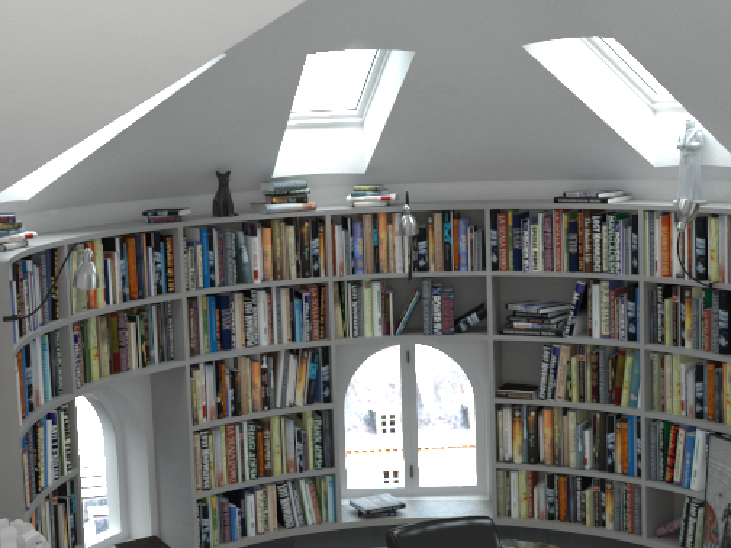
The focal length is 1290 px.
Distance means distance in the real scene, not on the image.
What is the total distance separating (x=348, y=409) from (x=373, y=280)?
25482 millimetres

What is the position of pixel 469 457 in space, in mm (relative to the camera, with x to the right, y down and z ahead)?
(2723, 4838, 34177)

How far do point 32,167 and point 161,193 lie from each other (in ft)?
9.61

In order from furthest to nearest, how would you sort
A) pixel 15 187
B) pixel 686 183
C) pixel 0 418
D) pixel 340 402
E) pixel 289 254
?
1. pixel 340 402
2. pixel 289 254
3. pixel 686 183
4. pixel 15 187
5. pixel 0 418

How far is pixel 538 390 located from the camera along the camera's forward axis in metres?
7.71

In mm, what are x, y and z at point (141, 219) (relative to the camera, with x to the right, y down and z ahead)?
(-1276, -309, 7261)

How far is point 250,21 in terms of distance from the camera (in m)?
3.56

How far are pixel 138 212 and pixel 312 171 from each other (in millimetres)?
1084

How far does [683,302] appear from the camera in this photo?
7.03 metres

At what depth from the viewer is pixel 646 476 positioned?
23.8 ft

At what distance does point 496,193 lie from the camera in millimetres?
7824

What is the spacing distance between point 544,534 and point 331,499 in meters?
1.27

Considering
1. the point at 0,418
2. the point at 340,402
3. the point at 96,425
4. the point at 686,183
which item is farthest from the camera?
the point at 96,425

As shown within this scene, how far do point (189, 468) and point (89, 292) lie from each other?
49.6 inches

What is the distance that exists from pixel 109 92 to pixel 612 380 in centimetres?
432

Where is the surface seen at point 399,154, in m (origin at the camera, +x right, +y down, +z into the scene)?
(0.20, -0.70, 7.56)

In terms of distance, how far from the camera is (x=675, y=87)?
6246mm

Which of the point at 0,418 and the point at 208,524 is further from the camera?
the point at 208,524

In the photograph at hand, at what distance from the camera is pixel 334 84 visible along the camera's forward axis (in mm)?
20444

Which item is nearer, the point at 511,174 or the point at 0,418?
the point at 0,418

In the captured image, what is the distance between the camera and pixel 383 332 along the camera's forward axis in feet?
25.3

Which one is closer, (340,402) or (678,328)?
(678,328)

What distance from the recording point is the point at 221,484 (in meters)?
7.37
